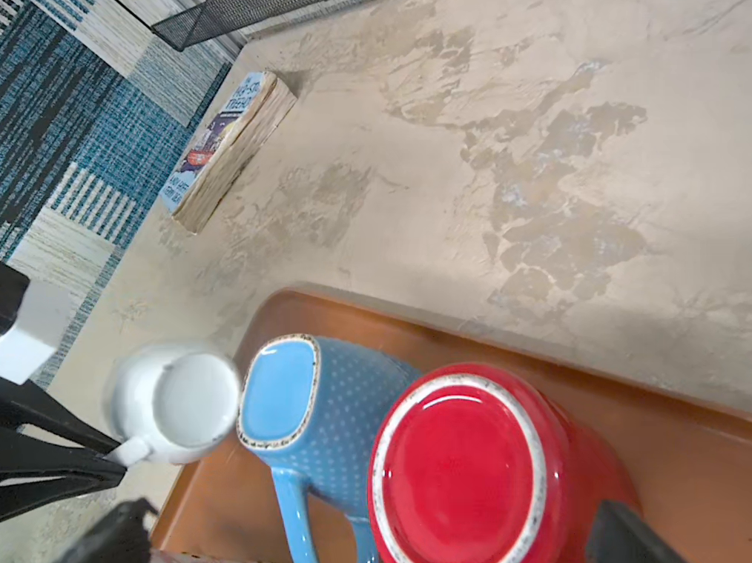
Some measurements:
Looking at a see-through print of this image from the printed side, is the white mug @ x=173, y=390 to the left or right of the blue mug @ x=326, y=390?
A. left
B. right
A. left
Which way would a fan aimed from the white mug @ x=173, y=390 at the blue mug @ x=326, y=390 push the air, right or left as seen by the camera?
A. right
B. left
A. right
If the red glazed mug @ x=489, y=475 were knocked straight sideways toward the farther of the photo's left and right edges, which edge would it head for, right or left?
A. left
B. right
A. left
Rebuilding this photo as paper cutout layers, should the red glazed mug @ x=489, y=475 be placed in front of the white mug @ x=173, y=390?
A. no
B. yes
B. yes
